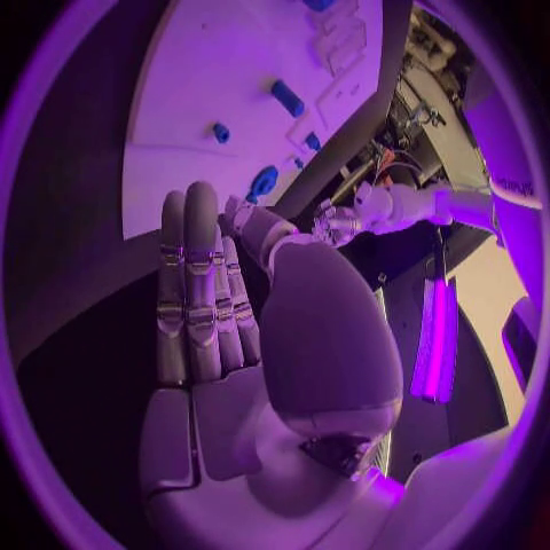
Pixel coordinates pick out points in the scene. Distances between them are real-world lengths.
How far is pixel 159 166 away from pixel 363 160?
190.1 cm

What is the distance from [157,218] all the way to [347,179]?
1.814m

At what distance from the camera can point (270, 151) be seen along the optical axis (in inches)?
8.76

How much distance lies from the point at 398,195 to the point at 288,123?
1.155 ft

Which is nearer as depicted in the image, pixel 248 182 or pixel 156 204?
pixel 156 204

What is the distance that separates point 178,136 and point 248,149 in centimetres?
10.6

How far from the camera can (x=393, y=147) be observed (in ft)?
1.562

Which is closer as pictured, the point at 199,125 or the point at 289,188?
the point at 199,125

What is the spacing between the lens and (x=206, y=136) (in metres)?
0.124

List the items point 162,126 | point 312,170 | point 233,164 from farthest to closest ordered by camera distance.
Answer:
point 312,170 → point 233,164 → point 162,126

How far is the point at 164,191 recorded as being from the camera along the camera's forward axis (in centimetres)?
14.0

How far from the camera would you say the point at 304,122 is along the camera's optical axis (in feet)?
0.667

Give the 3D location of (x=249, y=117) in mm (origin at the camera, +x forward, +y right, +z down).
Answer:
(139, -25, -141)

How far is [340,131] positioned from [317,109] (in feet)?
0.578

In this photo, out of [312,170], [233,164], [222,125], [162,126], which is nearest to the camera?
[162,126]

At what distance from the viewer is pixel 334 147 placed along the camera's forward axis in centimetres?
37.6

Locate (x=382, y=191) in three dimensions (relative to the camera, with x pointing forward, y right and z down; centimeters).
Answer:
(32.7, 29.5, -17.5)

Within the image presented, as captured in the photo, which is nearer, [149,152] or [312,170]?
[149,152]

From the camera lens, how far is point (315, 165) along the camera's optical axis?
1.348 feet

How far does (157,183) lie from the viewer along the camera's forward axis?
4.84 inches

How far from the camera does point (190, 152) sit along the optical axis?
0.414 feet

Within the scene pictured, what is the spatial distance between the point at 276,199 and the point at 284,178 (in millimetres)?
88

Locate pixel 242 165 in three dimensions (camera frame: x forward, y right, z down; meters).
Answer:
(0.207, -0.044, -0.130)
